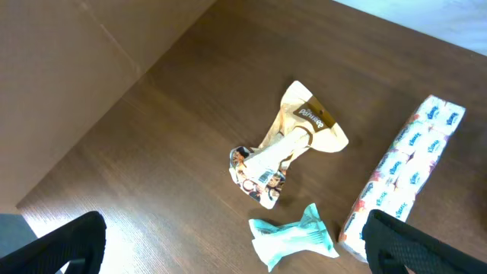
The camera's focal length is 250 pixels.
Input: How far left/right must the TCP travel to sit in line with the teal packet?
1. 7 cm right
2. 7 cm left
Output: 1. 7 cm right
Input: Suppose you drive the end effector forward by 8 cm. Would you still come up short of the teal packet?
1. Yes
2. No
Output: 1. Yes
